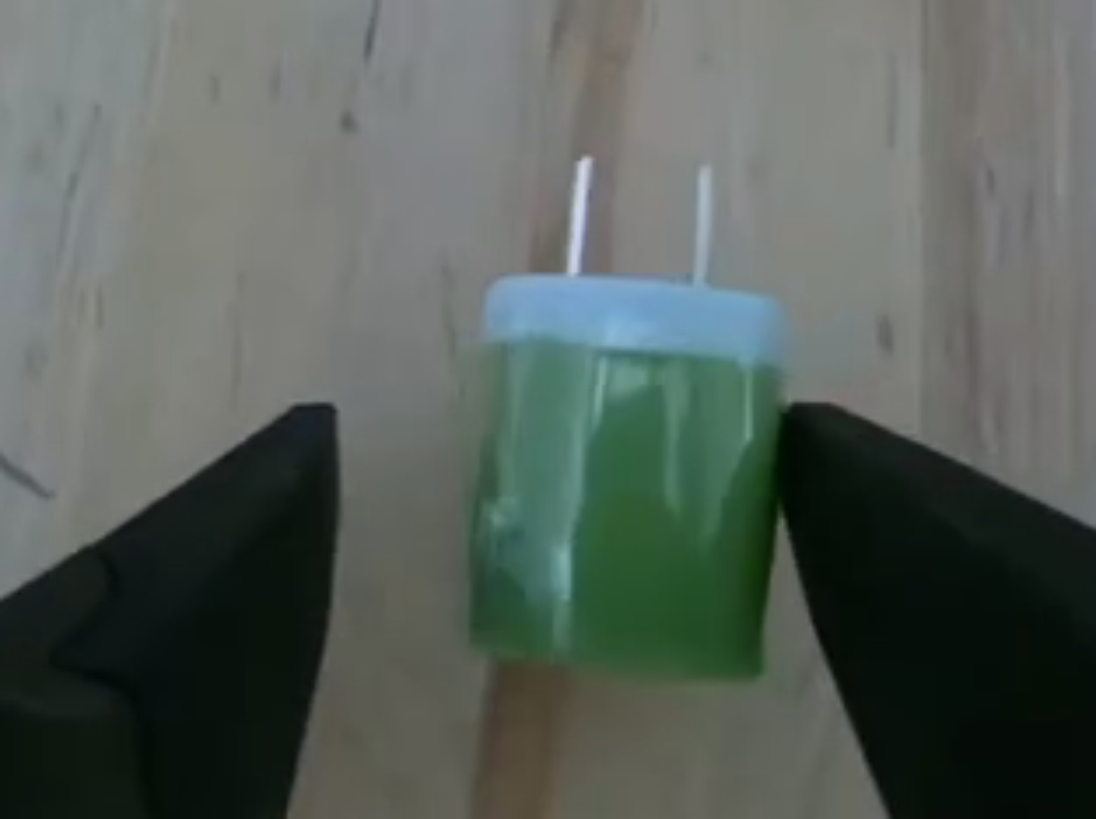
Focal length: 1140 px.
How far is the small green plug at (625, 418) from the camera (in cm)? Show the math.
Real size ≈ 2.5 cm
Edges: (488, 408), (777, 429)
Size in pixels = √((777 − 488)² + (429 − 408)²) = 290 px
Distance from the camera = focal length × real size ÷ size in pixels = 1140 × 2.5 ÷ 290 = 9.8 cm
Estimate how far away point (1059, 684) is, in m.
0.07
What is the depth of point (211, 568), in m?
0.07
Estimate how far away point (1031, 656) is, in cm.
6.8
